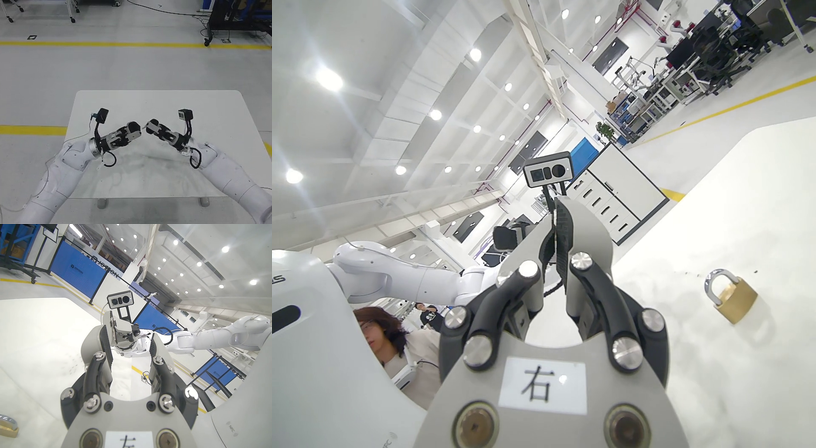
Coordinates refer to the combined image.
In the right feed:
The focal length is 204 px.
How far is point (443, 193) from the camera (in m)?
5.538
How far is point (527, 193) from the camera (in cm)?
619.7
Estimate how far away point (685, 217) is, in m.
0.438
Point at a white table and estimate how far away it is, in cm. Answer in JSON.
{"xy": [739, 190], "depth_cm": 35.6}
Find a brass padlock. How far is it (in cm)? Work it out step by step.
Position in the image: (733, 294)
Opposite edges: (714, 306), (742, 278)
Span in pixels = √((742 - 714)² + (306 - 278)²) = 40 px
Actual span ≈ 4.3 cm
Distance from the camera = focal length × actual span / span in pixels = 204 × 4.3 / 40 = 21.9 cm
